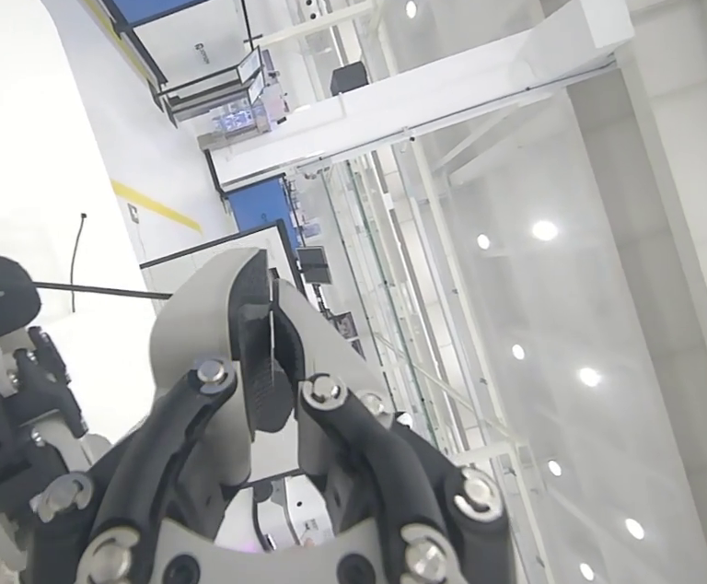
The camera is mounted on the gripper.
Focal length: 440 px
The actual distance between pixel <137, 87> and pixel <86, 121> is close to 251 centimeters.
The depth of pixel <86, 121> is 51 centimeters.
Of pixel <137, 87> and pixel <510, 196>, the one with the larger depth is pixel <510, 196>.
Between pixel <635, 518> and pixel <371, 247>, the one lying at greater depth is pixel <371, 247>.
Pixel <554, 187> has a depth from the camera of 324 centimeters.
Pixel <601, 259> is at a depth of 308 centimeters.
